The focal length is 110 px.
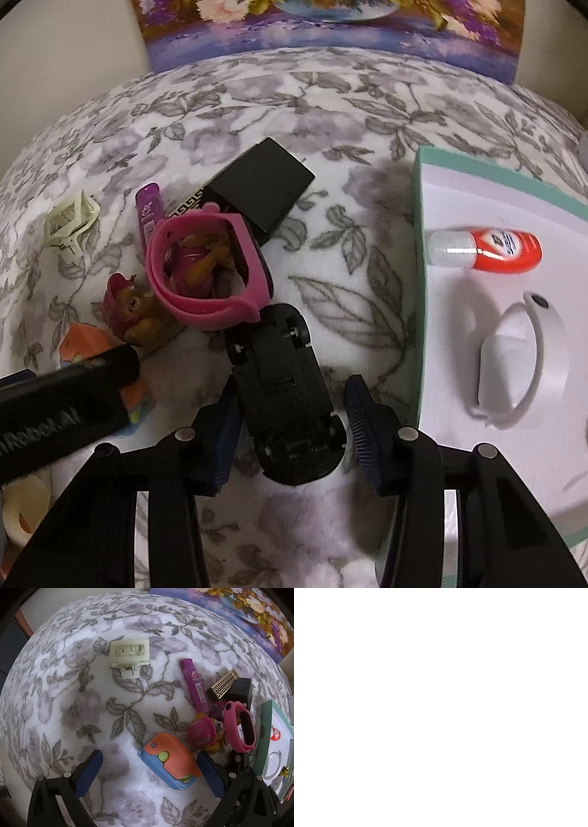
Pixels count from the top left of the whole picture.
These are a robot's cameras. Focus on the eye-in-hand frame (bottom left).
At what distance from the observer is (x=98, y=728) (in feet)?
0.422

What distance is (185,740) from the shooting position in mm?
130

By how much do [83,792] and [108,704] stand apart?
10.4 cm

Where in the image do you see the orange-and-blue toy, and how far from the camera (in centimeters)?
(168, 768), 10.5 centimeters

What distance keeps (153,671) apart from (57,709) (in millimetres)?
156

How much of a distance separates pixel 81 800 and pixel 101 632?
0.946ft

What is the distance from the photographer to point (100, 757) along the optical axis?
0.105 metres

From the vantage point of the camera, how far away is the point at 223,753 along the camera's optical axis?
12.8 centimetres

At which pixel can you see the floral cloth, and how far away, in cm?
(73, 701), 13.3 cm

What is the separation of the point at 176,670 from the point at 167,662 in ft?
0.058

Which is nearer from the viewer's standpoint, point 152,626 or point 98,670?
point 98,670

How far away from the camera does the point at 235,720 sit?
0.090m

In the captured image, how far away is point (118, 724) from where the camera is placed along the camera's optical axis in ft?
0.427

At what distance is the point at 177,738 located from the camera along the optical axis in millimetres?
130

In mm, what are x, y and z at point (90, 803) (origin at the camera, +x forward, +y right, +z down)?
(107, -81, 120)

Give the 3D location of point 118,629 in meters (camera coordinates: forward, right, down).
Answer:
(0.161, -0.057, -0.168)

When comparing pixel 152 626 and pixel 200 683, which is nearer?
pixel 200 683

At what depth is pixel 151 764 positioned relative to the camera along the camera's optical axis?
4.22 inches

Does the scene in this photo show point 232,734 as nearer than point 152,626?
Yes
